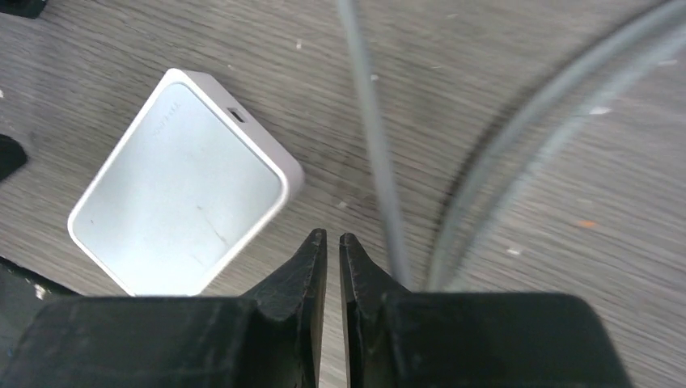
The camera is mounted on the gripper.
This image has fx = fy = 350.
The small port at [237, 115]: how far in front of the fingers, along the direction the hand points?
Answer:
roughly 3.7 centimeters
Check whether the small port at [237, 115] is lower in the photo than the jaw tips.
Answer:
no
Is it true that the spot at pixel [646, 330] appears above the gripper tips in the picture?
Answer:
no
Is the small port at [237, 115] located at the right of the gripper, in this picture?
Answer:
no
